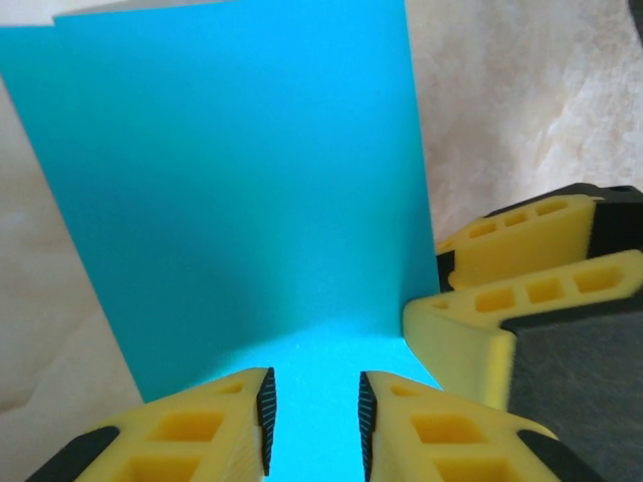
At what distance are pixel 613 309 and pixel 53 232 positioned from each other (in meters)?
0.113

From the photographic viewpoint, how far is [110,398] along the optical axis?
8.7 cm

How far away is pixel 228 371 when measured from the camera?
0.345 feet

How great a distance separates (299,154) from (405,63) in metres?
0.043

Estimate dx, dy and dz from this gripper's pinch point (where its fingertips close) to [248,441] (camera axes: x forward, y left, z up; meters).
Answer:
(-0.027, 0.012, 0.001)

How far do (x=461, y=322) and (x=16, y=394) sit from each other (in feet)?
0.321

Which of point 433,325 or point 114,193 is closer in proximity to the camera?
point 114,193

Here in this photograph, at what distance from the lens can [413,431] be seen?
6.3 cm

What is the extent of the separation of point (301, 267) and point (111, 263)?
0.161 ft

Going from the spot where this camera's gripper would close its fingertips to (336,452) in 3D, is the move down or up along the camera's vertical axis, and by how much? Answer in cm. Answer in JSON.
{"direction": "down", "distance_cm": 3.4}

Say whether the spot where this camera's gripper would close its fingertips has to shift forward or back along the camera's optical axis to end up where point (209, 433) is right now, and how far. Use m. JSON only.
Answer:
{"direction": "back", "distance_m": 0.023}

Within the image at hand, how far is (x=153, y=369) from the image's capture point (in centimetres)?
9.2

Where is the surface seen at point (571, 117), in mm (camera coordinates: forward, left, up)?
(246, -161, 80)

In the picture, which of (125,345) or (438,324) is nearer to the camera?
(125,345)

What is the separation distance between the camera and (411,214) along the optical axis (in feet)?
0.411

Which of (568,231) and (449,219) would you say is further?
(449,219)

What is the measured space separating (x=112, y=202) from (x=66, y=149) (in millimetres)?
13

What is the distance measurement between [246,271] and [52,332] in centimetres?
4.4

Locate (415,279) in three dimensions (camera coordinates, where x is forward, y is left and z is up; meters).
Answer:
(0.129, -0.033, -0.012)

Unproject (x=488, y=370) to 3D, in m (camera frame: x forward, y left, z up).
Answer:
(0.093, -0.041, -0.030)

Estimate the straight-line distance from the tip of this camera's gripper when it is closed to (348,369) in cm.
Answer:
3.4

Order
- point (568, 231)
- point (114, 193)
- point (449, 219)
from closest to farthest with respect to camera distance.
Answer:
point (114, 193)
point (568, 231)
point (449, 219)

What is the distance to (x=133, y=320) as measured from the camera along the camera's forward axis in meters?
0.088

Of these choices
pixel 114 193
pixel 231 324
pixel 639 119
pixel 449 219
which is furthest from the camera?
pixel 639 119

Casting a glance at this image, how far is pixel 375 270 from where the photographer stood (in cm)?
12.3

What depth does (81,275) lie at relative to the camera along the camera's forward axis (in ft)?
0.262

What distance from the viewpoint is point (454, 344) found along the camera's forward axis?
0.338 ft
